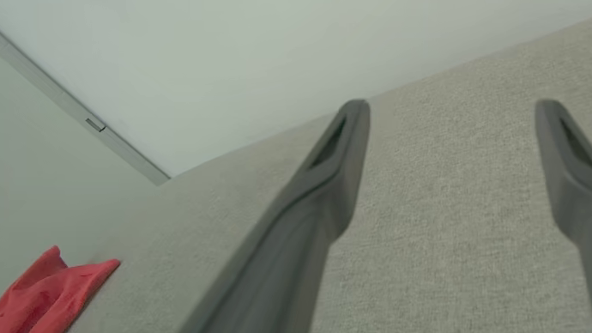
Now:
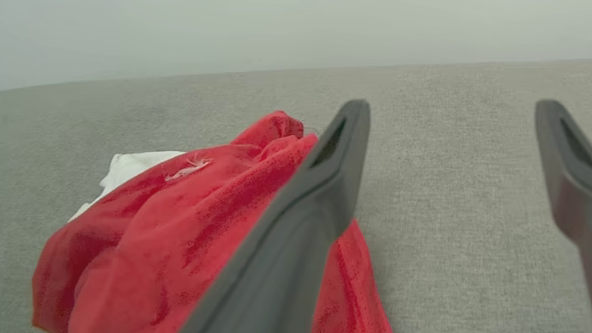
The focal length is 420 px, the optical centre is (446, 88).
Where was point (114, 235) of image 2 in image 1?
hidden
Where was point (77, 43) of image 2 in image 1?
[218, 120]
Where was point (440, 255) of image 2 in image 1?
hidden
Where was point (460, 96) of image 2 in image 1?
[566, 65]
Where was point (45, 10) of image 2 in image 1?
[186, 100]
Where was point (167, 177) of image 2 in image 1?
hidden
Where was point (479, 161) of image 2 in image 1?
out of view
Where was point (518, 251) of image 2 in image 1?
out of view
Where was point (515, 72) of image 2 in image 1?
out of view
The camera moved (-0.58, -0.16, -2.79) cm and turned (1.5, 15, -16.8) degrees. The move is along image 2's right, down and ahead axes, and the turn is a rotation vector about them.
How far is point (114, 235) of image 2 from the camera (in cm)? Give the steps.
Match in image 1: hidden, so can't triangulate
Depth ≈ 21.4 cm
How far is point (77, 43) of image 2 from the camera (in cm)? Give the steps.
Match in image 1: (218, 120)
Lens distortion: too large to triangulate
Depth ≈ 69.6 cm
